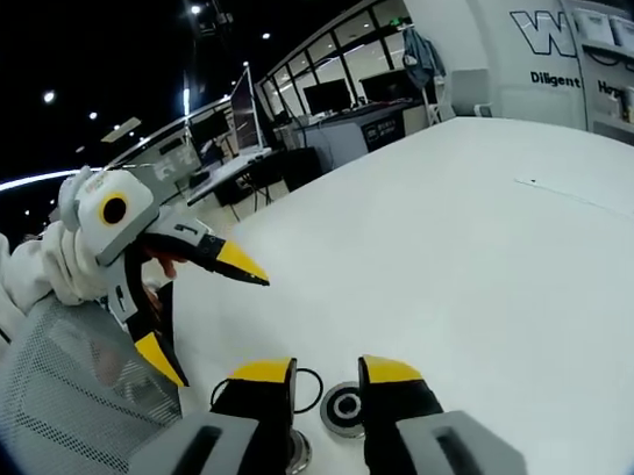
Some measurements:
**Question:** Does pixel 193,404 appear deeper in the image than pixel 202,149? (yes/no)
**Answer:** No.

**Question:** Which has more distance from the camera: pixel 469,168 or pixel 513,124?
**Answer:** Pixel 513,124.

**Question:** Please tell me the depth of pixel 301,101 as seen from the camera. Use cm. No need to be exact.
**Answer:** 388 cm.

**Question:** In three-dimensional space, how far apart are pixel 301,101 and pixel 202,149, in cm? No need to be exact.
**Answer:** 201 cm.

